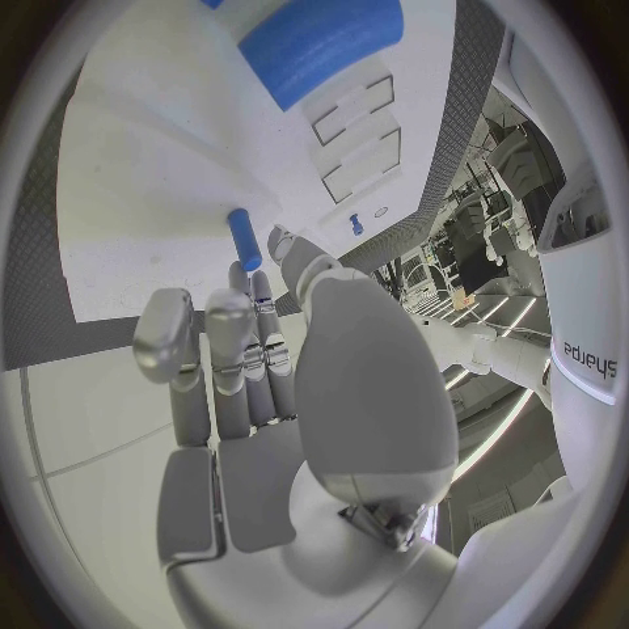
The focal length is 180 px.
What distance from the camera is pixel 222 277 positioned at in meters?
0.214

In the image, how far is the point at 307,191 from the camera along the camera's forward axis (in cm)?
14.8

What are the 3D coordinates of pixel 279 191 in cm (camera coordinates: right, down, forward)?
(-2.4, -8.3, 13.5)

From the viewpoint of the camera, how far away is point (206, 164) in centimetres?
8.4

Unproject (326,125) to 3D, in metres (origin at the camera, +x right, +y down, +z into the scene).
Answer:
(0.011, -0.092, 0.084)

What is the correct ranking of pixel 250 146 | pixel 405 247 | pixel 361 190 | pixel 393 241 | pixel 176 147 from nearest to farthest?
pixel 176 147, pixel 250 146, pixel 361 190, pixel 393 241, pixel 405 247

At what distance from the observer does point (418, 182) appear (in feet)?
0.637

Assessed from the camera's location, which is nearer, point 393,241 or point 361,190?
point 361,190

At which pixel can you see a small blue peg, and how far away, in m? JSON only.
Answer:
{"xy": [244, 239], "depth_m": 0.120}

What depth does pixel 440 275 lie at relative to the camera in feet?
7.392

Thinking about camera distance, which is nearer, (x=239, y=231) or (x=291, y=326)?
(x=239, y=231)

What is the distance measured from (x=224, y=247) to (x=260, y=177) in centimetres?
7.6

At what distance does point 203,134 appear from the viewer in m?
0.067

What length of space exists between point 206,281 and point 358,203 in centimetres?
20.4

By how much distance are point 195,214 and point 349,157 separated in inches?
4.74

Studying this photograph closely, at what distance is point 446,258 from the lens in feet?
6.994

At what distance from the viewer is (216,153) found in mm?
82

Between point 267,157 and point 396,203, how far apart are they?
20.7 cm
